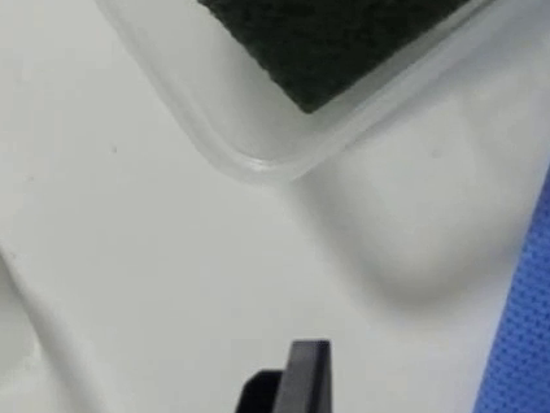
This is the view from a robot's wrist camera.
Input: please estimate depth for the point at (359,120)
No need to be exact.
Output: Depth: 13 inches.
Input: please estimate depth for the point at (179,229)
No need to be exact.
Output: Depth: 15 inches.
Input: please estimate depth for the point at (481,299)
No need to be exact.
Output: Depth: 13 inches.
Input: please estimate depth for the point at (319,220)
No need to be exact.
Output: Depth: 14 inches.
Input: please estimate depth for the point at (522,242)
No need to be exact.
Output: Depth: 12 inches.
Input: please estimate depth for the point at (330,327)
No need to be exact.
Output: Depth: 14 inches.
